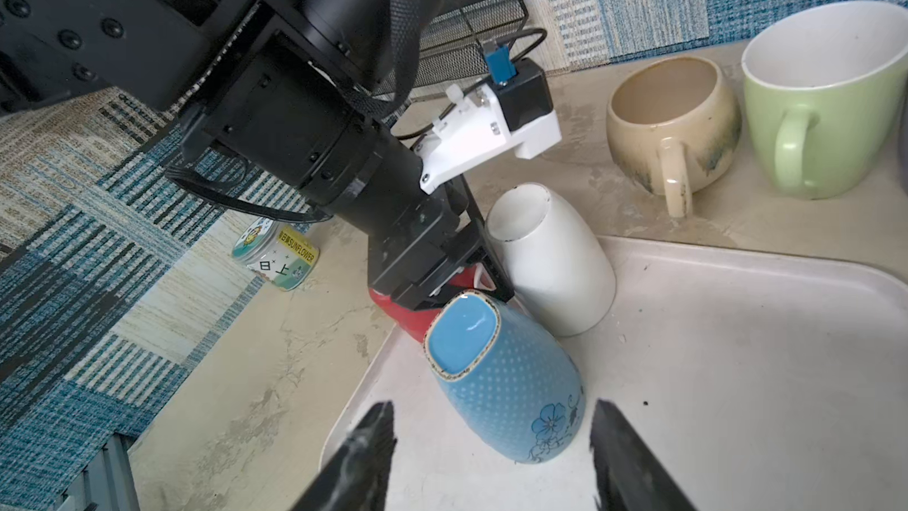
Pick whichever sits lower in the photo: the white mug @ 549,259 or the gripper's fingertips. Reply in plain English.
In the photo, the gripper's fingertips appear lower than the white mug @ 549,259.
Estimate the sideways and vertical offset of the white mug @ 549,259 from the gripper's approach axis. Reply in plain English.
The alignment correction needed for the white mug @ 549,259 in the tool frame is 38 mm right and 57 mm down.
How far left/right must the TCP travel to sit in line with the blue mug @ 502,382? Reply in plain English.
The lateral move that lines the hand up with the blue mug @ 502,382 is 4 mm right.
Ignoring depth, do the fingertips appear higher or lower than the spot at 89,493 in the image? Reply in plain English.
The fingertips are higher in the image.
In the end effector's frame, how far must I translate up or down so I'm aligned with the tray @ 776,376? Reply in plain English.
For the arm to point straight at the tray @ 776,376, its up/down shift in the end effector's frame is 94 mm down.
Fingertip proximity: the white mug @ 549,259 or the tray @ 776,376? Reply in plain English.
Checking the white mug @ 549,259 against the tray @ 776,376, the one nearer my gripper is the white mug.
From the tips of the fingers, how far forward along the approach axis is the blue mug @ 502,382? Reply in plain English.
In the gripper's forward direction, the gap from the tips to the blue mug @ 502,382 measures 94 mm.
